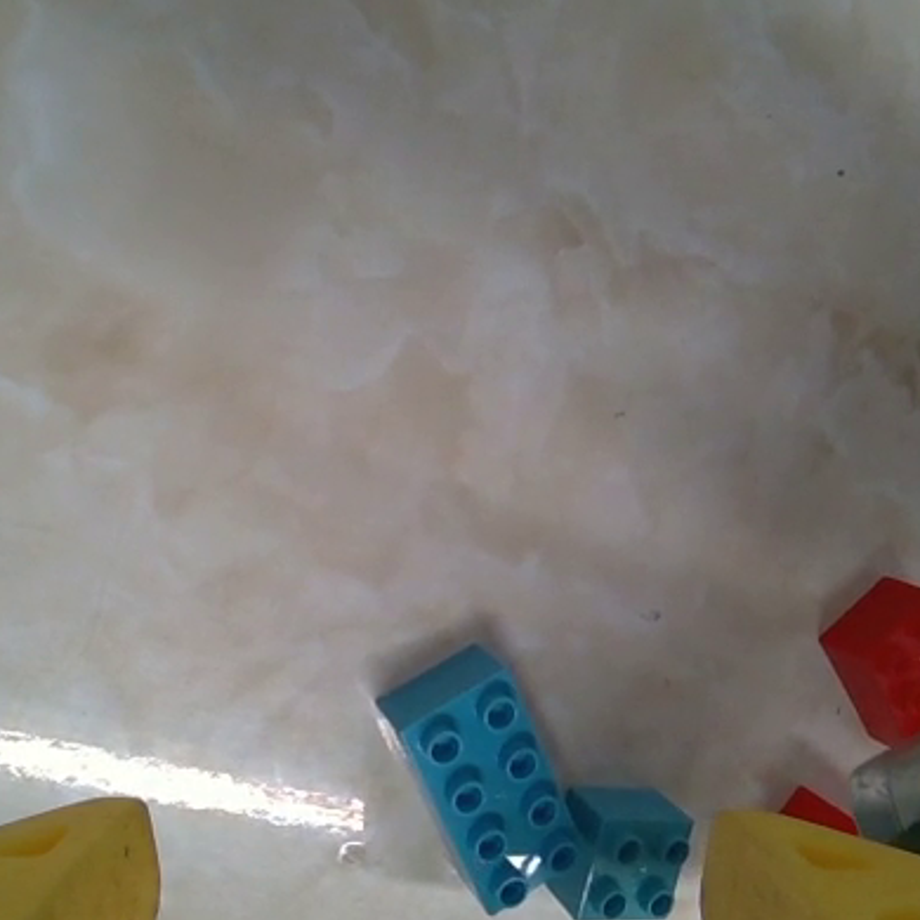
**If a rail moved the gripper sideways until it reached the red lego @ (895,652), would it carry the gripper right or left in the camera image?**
Right

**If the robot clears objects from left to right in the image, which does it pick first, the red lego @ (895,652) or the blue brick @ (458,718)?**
The blue brick

